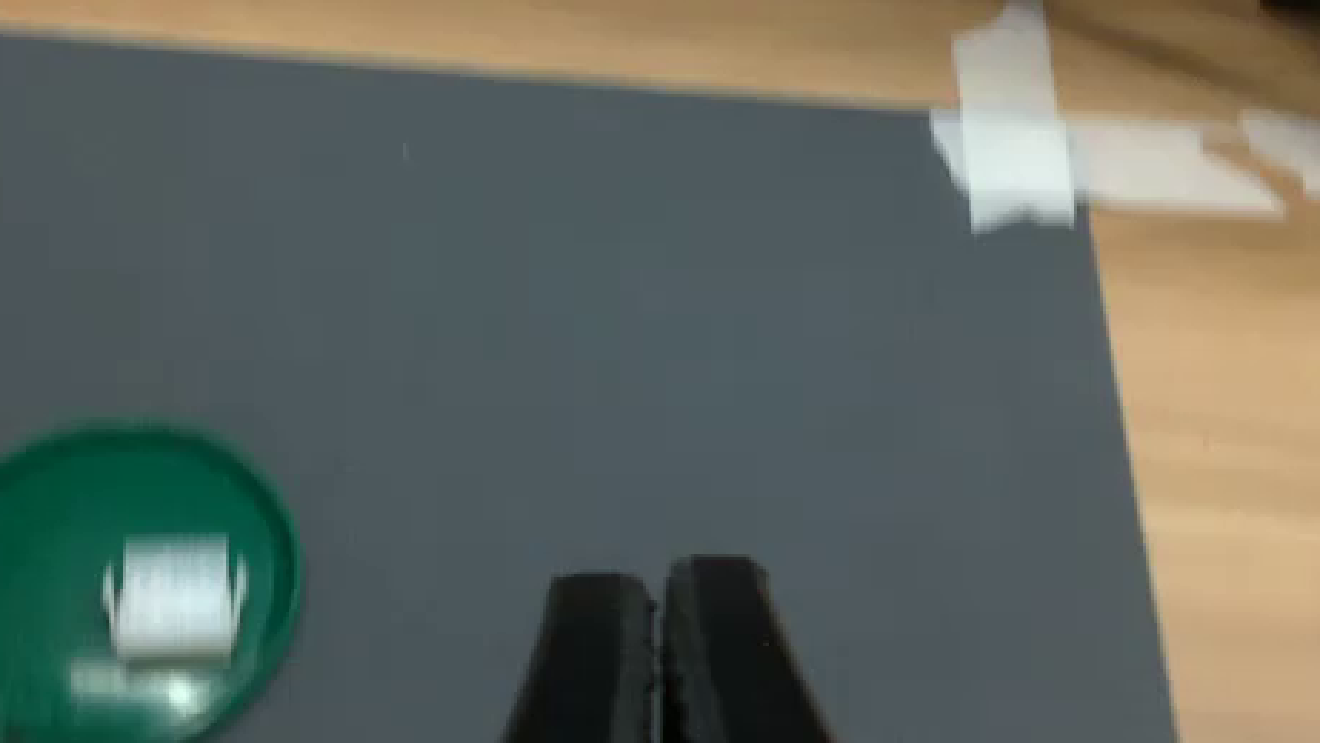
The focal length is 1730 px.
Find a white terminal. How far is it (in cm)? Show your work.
Position in the image: (170, 595)
Edge pixels: (104, 600), (241, 600)
Apparent size = 241 - 104 = 137 px
Physical size ≈ 3.1 cm
Depth = focal length × physical size / apparent size = 1730 × 3.1 / 137 = 39.1 cm
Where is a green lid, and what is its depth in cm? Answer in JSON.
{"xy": [101, 601], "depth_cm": 39.6}
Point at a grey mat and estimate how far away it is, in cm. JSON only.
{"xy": [604, 312], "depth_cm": 45.9}
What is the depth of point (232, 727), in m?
0.381
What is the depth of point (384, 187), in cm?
48.2
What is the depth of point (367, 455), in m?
0.427
